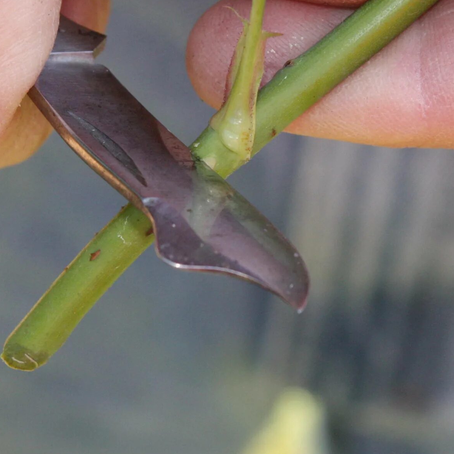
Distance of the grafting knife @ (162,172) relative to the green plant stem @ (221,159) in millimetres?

8

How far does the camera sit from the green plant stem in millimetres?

141

